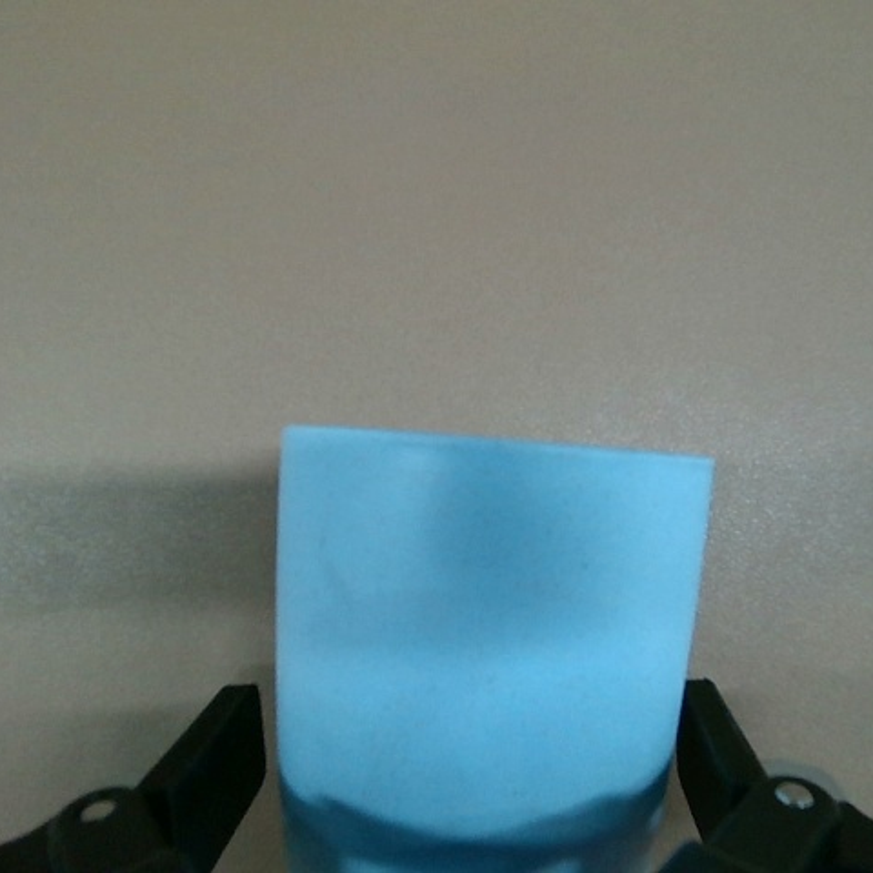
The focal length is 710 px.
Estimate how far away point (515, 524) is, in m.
0.10
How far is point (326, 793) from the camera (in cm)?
11.4
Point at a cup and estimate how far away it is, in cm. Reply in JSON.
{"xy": [486, 595], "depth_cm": 10.4}
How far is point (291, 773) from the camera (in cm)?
11.9
